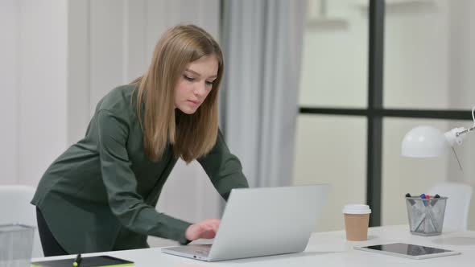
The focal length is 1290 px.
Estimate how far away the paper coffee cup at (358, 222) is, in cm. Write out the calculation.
Edge pixels: (356, 203), (356, 241)
Actual size ~ 12.1 cm
Size in the image = 241 - 203 = 38 px
Depth = focal length * actual size / size in the image = 1290 * 12.1 / 38 = 410.8 cm
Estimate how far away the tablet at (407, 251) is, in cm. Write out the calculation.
Edge pixels: (354, 247), (460, 253)
Actual size ~ 30.7 cm
Size in the image = sqrt((460 - 354)**2 + (253 - 247)**2) = 106 px
Depth = focal length * actual size / size in the image = 1290 * 30.7 / 106 = 373.6 cm
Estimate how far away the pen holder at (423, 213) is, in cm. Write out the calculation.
Edge pixels: (405, 201), (447, 201)
Actual size ~ 14.1 cm
Size in the image = 447 - 405 = 42 px
Depth = focal length * actual size / size in the image = 1290 * 14.1 / 42 = 433.1 cm
